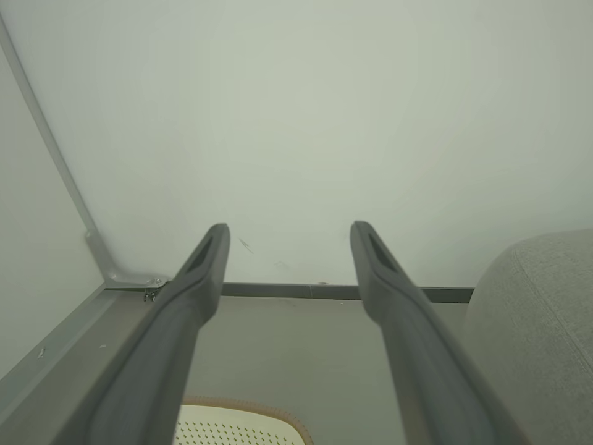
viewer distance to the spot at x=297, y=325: 828 mm.
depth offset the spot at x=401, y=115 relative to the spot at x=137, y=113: -117 mm.
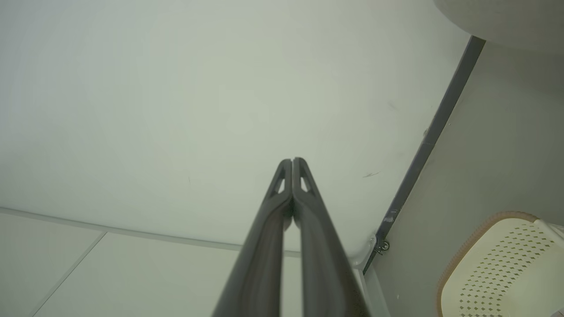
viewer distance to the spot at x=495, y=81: 576 mm.
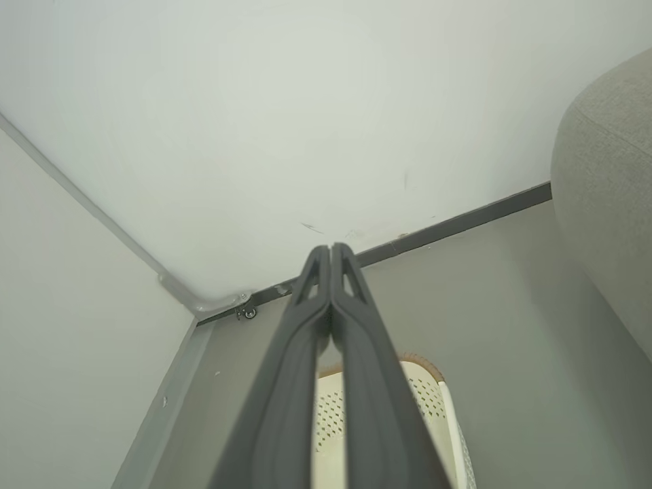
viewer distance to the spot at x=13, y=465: 564 mm.
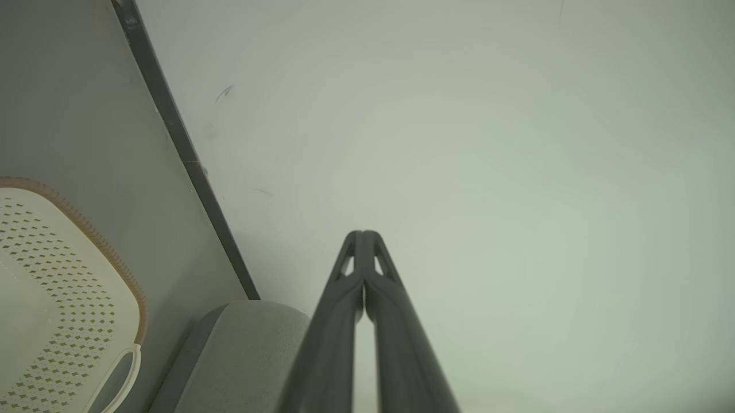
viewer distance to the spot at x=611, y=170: 479 mm.
